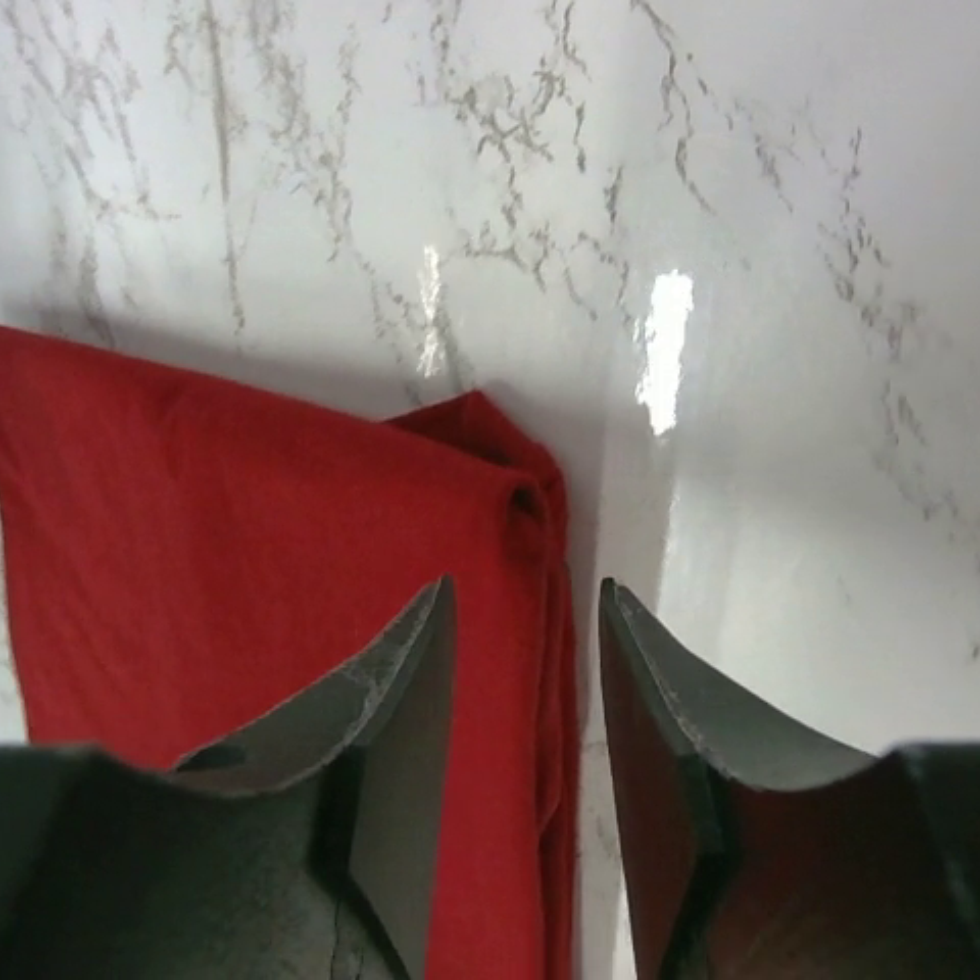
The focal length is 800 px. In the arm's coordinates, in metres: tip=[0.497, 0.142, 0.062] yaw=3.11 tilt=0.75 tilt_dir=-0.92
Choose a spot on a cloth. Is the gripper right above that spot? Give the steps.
Cloth: pixel (215, 540)
Where the gripper would land: (623, 530)
Offset right in the picture ~ -0.112 m
Offset up in the picture ~ -0.015 m
Picture right, in the arm's axes = (cos(yaw), sin(yaw)) = (cos(3.11), sin(3.11)) = (-1.000, 0.032)
Picture up, in the arm's axes = (-sin(yaw), cos(yaw)) = (-0.032, -1.000)
Move = offset right * picture right + offset up * picture up = -0.112 * (-1.000, 0.032) + (-0.015) * (-0.032, -1.000) = (0.112, 0.011) m
Target = tip + move = (0.497, 0.142) + (0.112, 0.011) = (0.609, 0.153) m
Distance to move = sqrt(0.112**2 + 0.011**2) = 0.113 m
Lined up (within 0.02 m)? 0.113 >= 0.02, so no
